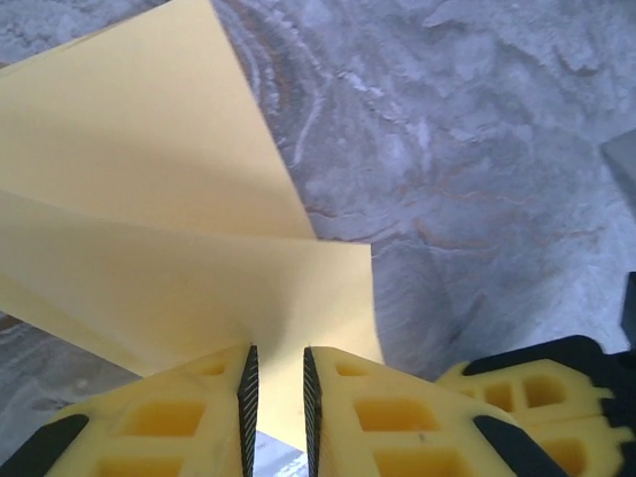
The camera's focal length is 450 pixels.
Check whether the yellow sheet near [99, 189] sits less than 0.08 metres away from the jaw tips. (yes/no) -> yes
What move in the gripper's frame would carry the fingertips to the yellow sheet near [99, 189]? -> left 0.036 metres, up 0.036 metres, forward 0.012 metres
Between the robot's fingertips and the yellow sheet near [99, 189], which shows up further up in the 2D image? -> the yellow sheet near [99, 189]
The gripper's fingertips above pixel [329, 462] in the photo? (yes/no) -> yes
